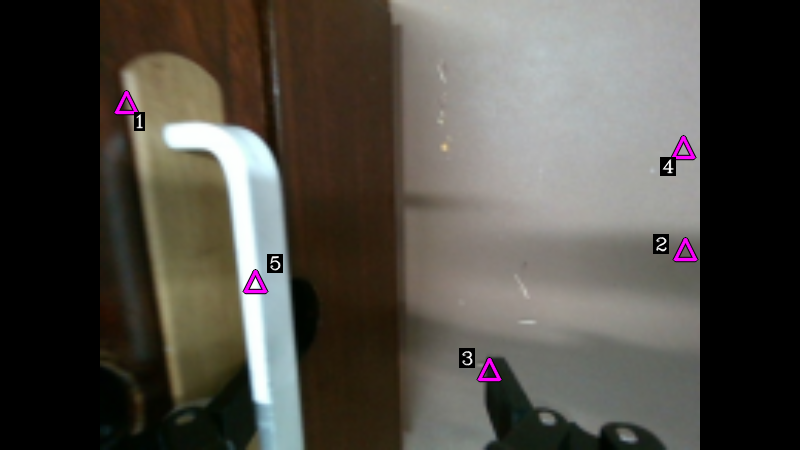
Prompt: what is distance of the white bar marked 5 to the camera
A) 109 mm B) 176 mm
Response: A) 109 mm

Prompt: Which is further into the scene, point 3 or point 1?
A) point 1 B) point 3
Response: B) point 3

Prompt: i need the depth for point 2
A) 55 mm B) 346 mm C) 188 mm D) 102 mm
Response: C) 188 mm

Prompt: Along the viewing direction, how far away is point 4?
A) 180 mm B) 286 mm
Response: A) 180 mm

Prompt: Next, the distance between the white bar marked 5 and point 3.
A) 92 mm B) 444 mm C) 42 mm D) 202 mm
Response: A) 92 mm

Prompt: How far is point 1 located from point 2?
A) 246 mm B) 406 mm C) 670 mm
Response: A) 246 mm

